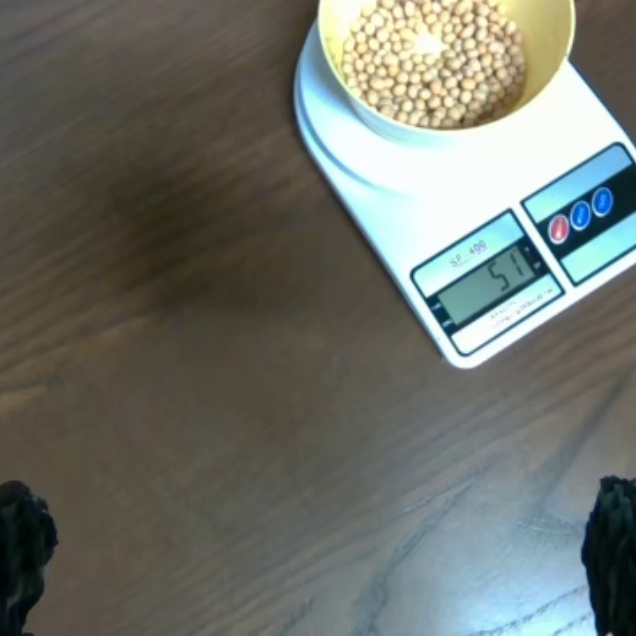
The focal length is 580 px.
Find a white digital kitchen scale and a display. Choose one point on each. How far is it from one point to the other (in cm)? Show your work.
White digital kitchen scale: pixel (507, 221), depth ≈ 31.2 cm
Display: pixel (504, 272), depth ≈ 31.2 cm
Gap in the image plane ≈ 2.8 cm
Depth gap = 31.2 − 31.2 = 0.0 cm
Total distance = √(gap in the image plane² + depth gap²) = √(2.8² + 0.0²) = 2.8 cm
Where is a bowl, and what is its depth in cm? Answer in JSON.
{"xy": [548, 36], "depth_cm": 28.1}
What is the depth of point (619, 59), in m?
0.35
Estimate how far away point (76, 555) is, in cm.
31.3
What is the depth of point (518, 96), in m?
0.29
